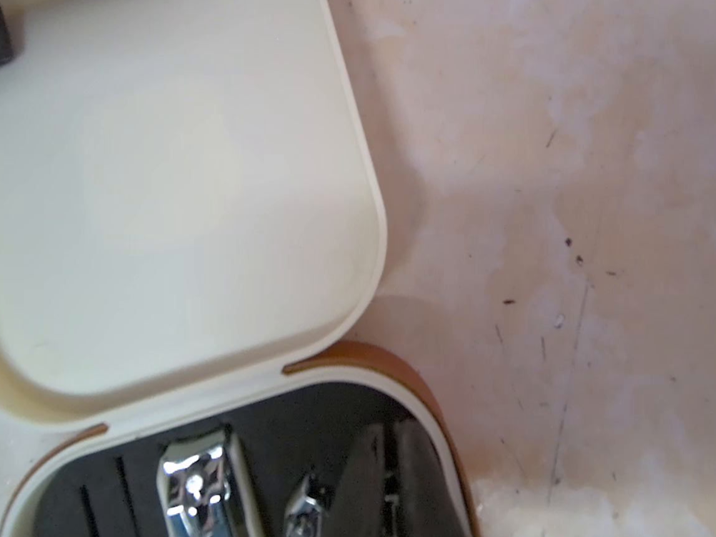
1. What's the camera depth reading for the black inner tray @ <62, 517>?
The camera is 0.120 meters from the black inner tray @ <62, 517>.
2. the depth at the silver metal nail clipper @ <199, 497>?
Roughly 0.112 meters.
3. How far away from the viewer does the surface at <172, 409> sit?
It's about 0.114 meters away.
4. Give me the direct distance from the silver metal nail clipper @ <199, 497> to the black inner tray @ <62, 517>.
My estimate is 0.038 meters.
5. Work out how far the surface at <50, 340> is from the camera's viewpoint.
0.120 meters.
